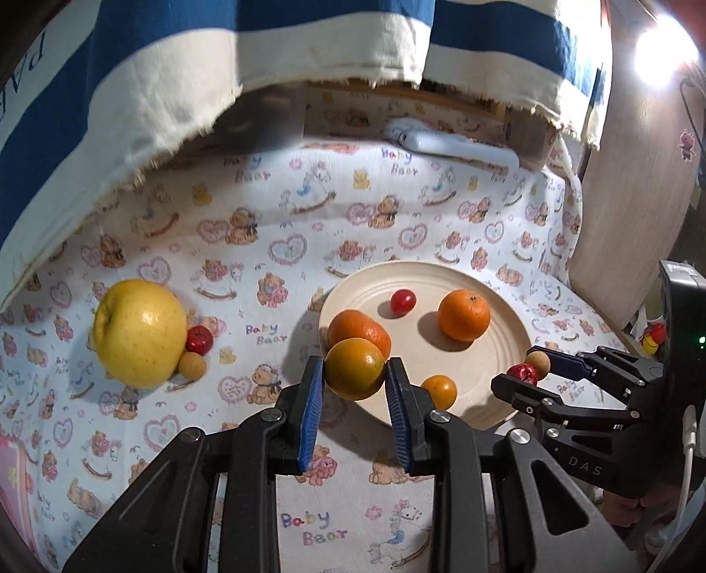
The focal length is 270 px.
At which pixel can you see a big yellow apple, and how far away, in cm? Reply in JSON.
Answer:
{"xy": [139, 333], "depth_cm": 13.7}

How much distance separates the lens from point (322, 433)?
0.17 m

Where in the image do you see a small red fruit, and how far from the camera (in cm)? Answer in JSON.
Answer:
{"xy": [200, 339], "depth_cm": 20.0}

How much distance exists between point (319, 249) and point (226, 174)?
11.1 cm

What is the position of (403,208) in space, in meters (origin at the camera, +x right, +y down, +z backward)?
(0.051, -0.084, -0.251)

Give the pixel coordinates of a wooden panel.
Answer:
(630, 199)

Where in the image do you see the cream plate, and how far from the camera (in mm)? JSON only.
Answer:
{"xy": [507, 335], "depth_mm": 237}

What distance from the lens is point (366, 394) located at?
112 mm

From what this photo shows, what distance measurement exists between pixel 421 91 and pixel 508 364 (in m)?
0.38

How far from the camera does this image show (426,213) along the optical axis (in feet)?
0.88

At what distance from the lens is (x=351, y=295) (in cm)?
25.6

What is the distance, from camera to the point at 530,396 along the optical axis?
5.22 inches

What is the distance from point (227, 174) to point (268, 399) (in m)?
0.17

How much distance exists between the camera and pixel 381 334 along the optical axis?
0.19 meters

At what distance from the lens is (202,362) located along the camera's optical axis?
0.19 metres

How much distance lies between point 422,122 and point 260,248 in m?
0.26

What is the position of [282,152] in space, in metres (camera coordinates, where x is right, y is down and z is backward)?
(-0.055, -0.113, -0.189)

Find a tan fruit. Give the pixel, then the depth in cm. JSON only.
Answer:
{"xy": [192, 364], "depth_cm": 18.1}

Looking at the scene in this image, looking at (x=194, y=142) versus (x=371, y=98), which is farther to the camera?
(x=371, y=98)

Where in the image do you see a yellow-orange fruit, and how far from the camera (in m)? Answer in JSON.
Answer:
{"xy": [356, 367], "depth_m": 0.109}

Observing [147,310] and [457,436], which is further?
[147,310]

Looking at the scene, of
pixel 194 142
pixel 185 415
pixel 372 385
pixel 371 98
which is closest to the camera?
pixel 372 385

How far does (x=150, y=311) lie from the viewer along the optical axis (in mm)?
148
